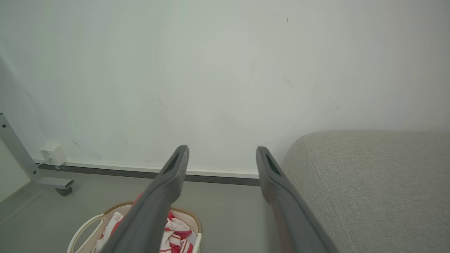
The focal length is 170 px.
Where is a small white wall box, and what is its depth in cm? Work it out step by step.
Pixel: (52, 151)
Edges: (47, 143), (59, 165)
Apparent size = √((59 - 47)² + (165 - 143)²) = 25 px
True size ≈ 11.7 cm
Distance = focal length × true size / apparent size = 170 × 11.7 / 25 = 79.6 cm
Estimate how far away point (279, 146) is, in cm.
63.1
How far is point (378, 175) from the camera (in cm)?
27.1
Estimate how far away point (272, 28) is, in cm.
45.4
